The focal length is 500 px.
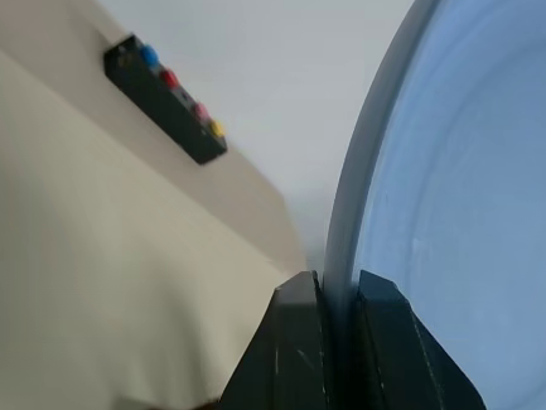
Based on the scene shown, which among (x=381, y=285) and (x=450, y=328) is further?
(x=450, y=328)

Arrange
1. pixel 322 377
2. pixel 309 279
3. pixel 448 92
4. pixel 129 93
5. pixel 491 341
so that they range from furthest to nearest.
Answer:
pixel 129 93 > pixel 491 341 > pixel 448 92 > pixel 309 279 > pixel 322 377

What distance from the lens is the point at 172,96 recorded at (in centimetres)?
56.5

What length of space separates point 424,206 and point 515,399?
88 mm

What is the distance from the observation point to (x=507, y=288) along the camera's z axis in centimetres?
14.2

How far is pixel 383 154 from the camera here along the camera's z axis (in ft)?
0.258

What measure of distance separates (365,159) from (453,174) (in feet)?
0.165

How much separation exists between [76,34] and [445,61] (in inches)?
19.25

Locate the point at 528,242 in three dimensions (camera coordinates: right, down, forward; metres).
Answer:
(0.076, 0.011, 0.144)

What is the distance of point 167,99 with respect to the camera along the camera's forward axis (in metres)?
0.567

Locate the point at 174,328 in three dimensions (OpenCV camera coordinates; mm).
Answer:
(-80, 101, 398)

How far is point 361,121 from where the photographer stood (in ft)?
0.272

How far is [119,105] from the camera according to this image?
1.742 ft

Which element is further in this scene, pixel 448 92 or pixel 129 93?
pixel 129 93

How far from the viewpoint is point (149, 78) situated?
0.539 metres

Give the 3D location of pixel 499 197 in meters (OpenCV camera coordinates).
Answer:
(0.061, -0.002, 0.132)

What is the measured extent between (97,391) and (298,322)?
258mm

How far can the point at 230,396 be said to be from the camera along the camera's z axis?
0.063 meters

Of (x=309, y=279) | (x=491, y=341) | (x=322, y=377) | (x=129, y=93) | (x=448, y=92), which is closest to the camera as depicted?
(x=322, y=377)

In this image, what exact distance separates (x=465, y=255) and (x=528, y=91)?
47mm

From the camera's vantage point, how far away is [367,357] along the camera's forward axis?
6.9 cm
